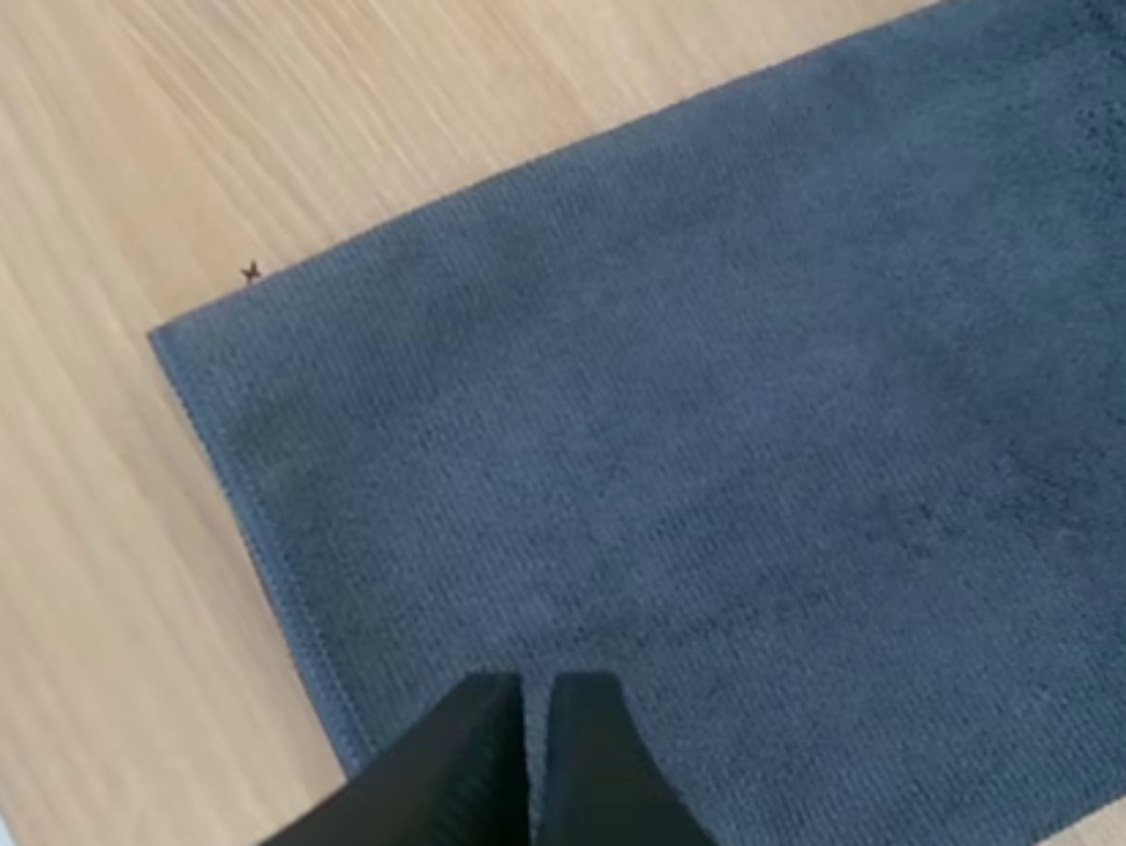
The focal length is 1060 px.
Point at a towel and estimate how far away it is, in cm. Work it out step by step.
Location: (909, 432)
Endpoints: (751, 77), (1082, 814)
Span in pixels = √((1082 - 751)² + (814 - 77)²) = 808 px
Actual span ≈ 19.6 cm
Distance = focal length · actual span / span in pixels = 1060 · 19.6 / 808 = 25.7 cm
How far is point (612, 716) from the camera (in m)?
0.110
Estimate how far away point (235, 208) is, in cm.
25.6
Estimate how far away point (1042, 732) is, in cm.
23.9
